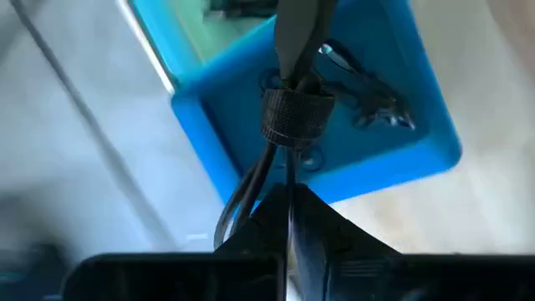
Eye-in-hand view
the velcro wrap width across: 0.020m
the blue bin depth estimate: 0.305m
